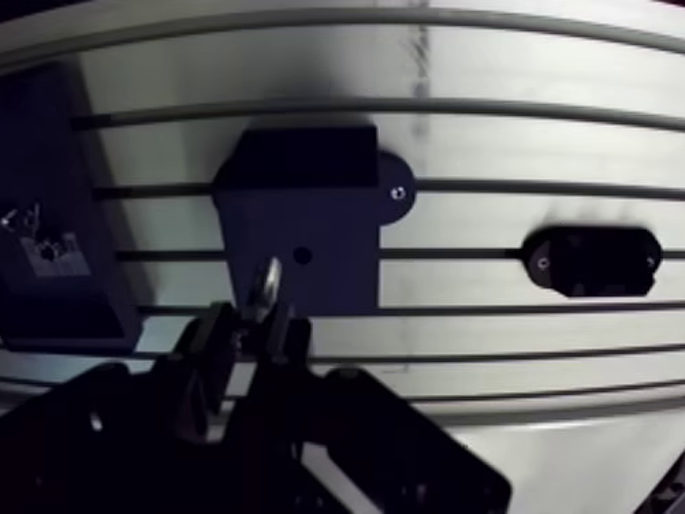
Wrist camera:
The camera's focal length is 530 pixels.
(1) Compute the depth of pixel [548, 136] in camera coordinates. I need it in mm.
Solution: About 281 millimetres
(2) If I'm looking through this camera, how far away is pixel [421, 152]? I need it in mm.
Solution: About 291 millimetres
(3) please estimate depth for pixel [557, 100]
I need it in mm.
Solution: About 267 millimetres
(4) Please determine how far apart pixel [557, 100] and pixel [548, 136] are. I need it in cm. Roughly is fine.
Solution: About 2 centimetres
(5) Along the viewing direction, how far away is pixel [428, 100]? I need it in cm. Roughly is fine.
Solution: About 28 centimetres
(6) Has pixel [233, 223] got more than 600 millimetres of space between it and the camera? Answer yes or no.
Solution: No
